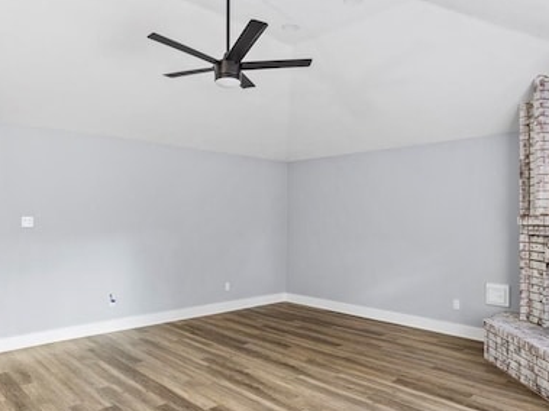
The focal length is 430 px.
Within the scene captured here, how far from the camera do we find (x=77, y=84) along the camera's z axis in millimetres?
4354

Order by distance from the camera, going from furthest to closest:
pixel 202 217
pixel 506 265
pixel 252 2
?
pixel 202 217
pixel 506 265
pixel 252 2

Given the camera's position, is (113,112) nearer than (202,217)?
Yes

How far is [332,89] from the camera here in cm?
534

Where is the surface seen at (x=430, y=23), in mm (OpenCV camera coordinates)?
(1400, -1621, 4013)

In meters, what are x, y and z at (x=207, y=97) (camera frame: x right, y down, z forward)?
(-0.80, -1.28, 5.23)

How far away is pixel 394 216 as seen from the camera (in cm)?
581

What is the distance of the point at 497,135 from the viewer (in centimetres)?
497

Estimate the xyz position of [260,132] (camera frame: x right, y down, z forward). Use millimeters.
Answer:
(-211, -1029, 6211)

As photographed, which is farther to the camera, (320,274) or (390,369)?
(320,274)

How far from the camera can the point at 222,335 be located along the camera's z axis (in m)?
5.04

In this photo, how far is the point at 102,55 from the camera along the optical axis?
13.6ft

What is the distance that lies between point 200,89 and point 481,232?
143 inches

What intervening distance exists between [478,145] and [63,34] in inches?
176

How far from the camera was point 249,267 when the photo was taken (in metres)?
6.71

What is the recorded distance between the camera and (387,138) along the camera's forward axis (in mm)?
5727

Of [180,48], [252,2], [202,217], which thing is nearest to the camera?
[180,48]

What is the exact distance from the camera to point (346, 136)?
6.02 metres

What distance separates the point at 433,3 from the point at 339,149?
2.79 metres

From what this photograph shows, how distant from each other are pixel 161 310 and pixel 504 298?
4.13 m

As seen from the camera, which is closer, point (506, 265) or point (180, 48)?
point (180, 48)

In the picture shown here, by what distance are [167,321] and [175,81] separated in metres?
3.03

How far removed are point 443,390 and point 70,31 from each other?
172 inches
